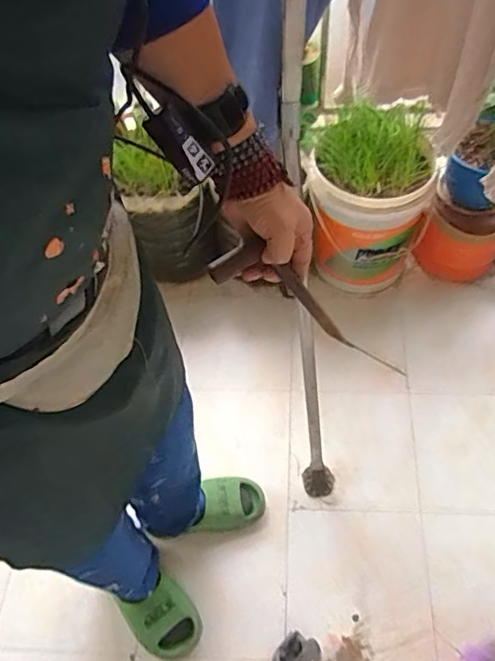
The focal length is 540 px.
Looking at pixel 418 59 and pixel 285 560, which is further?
pixel 285 560

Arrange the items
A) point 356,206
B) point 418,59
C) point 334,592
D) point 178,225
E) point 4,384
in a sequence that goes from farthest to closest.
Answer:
point 178,225
point 356,206
point 334,592
point 418,59
point 4,384

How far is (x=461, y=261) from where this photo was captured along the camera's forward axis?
1597 mm

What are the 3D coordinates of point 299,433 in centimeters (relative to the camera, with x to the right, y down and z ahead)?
(13.4, 26.5, 139.2)

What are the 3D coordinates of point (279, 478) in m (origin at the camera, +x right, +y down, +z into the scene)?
(0.080, 0.365, 1.336)

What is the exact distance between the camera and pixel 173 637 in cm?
109.9

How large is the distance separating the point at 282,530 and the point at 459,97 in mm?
969

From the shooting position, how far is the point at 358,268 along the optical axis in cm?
151.5

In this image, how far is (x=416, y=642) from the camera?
1116 millimetres

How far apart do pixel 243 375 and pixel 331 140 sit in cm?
65.6

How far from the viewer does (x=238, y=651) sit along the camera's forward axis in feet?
3.690

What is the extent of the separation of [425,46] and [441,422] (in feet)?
2.910

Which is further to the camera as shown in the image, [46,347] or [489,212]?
[489,212]

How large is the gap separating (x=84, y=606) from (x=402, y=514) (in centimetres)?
75.7

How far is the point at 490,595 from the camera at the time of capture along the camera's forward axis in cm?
116.6

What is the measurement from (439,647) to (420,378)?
63.9cm

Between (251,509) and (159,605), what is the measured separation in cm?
28.2

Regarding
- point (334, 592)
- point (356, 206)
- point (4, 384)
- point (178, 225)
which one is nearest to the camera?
point (4, 384)

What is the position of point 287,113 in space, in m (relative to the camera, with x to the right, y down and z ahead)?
(0.054, -0.288, 0.729)

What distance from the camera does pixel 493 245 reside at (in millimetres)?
1541

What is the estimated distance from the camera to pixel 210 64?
49.6 cm

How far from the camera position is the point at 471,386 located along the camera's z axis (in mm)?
1453

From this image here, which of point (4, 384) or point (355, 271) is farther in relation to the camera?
point (355, 271)
